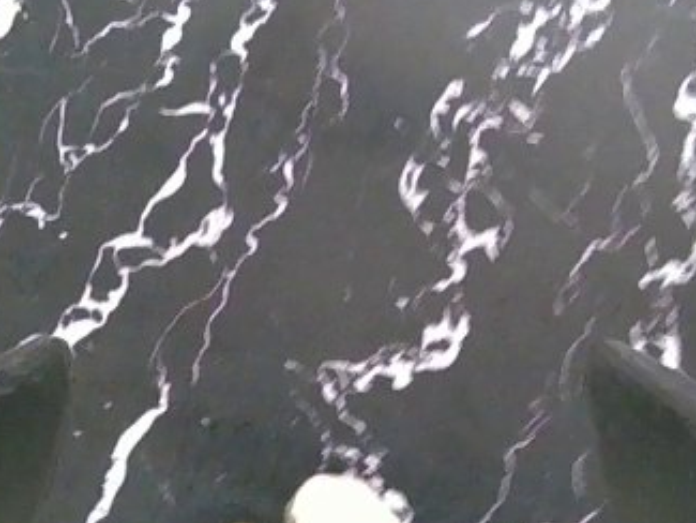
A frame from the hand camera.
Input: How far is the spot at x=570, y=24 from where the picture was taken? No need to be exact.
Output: About 17in
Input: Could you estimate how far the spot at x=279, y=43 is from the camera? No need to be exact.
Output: About 16in
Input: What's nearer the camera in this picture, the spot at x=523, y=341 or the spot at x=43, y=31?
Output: The spot at x=523, y=341
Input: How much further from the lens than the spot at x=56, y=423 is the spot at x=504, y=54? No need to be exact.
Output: About 11in
